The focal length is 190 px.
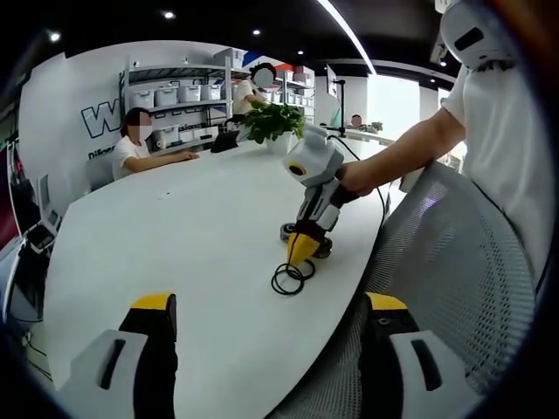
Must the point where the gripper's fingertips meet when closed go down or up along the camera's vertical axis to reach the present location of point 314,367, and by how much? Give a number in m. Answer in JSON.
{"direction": "down", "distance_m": 0.109}

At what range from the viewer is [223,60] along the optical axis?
2046mm

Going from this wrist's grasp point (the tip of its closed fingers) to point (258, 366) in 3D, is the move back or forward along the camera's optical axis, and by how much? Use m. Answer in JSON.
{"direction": "forward", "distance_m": 0.029}

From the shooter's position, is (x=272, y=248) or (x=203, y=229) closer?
(x=272, y=248)

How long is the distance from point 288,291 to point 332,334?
0.285 ft

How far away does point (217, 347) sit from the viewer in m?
0.16

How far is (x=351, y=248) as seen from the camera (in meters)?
0.31

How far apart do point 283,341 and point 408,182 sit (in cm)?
102.6

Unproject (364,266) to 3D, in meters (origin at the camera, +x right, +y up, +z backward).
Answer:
(0.146, -0.089, -0.270)

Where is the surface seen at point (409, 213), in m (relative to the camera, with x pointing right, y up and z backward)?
(0.260, -0.002, -0.294)

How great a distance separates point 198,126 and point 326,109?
161.15 inches

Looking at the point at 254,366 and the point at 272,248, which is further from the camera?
the point at 272,248

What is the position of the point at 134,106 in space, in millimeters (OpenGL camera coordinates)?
(-1586, 1197, -1365)

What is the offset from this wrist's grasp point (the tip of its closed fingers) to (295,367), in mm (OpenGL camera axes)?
(17, -104, -28)

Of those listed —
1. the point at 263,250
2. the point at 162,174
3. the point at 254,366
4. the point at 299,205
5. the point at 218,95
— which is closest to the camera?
the point at 254,366

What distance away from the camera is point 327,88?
5.516 ft

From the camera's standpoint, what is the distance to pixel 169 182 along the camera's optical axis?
25.24 inches

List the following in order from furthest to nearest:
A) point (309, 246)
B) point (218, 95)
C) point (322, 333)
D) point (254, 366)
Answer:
1. point (218, 95)
2. point (309, 246)
3. point (322, 333)
4. point (254, 366)

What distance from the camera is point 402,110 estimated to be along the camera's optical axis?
379.0 cm

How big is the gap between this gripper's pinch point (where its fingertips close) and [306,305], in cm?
12.3

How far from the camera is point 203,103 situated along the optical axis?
199.4cm

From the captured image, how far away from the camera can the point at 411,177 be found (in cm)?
79.5

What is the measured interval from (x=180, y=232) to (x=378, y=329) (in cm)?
38.6

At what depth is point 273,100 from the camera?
3185 millimetres

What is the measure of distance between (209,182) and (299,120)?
598mm

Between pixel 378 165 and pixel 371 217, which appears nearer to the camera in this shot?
pixel 378 165

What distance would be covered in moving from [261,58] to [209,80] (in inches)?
61.55
